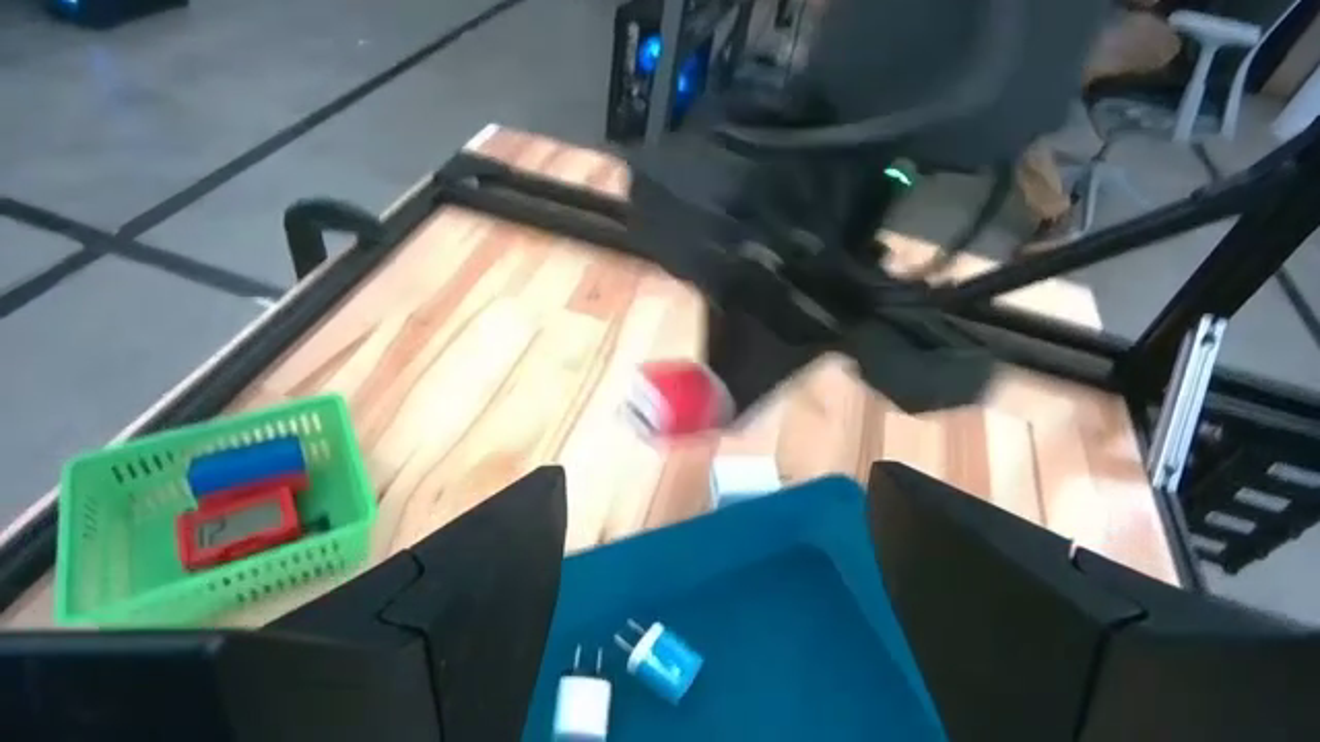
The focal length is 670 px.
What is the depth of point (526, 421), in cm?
53.2
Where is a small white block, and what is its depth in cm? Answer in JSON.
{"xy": [745, 475], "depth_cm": 49.2}
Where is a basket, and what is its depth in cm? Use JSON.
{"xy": [176, 596], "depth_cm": 35.1}
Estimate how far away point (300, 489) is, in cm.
43.7
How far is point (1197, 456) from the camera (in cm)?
67.4
